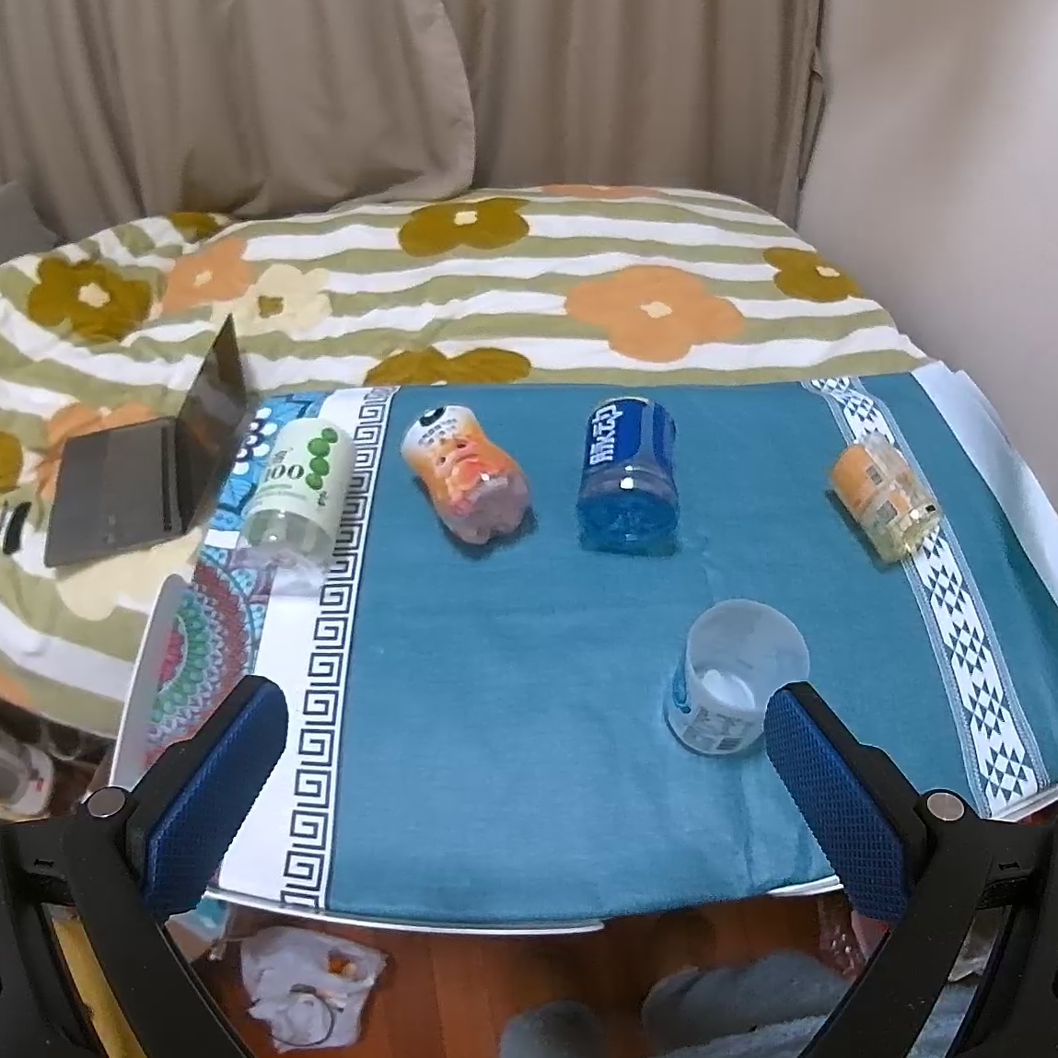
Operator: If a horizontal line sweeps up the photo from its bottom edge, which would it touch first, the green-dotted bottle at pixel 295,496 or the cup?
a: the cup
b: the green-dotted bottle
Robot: a
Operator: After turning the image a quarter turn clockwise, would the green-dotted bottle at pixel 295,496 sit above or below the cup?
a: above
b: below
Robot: a
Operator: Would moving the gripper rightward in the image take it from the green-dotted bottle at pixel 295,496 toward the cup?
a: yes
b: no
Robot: a
